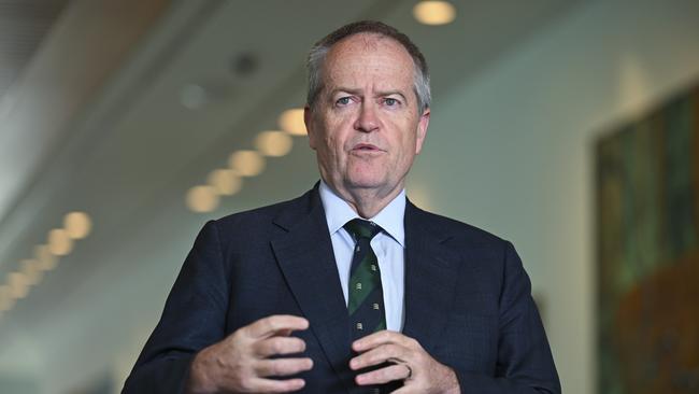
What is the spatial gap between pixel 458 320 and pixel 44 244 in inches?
514

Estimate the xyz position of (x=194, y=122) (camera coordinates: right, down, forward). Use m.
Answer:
(-1.24, -0.60, 11.52)

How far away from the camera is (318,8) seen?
29.0ft

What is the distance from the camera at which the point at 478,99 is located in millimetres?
12188

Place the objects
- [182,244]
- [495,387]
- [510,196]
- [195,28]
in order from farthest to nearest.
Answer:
1. [182,244]
2. [510,196]
3. [195,28]
4. [495,387]

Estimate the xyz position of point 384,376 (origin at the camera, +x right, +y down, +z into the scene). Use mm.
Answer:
(58, 300, 2418)

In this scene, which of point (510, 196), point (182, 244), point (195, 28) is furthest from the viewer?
point (182, 244)

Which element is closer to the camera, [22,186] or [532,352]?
[532,352]

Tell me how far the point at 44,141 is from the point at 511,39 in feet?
13.2

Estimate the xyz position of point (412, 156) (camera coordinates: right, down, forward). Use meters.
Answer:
(0.13, -0.08, 2.91)

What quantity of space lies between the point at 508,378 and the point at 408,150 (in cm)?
50

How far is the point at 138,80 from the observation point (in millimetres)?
10375

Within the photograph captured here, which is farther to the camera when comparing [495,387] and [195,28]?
[195,28]

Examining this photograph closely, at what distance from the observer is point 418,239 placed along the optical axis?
2889 millimetres

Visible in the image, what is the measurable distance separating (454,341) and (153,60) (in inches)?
297

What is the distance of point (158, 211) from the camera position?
47.8ft

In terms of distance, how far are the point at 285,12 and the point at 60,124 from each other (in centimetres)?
332

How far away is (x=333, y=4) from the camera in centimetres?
885

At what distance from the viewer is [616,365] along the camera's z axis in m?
9.77

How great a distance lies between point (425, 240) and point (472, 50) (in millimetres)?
8222

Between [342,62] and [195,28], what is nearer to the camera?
[342,62]

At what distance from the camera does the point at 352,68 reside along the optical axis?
2852 mm

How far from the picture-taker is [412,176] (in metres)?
12.9
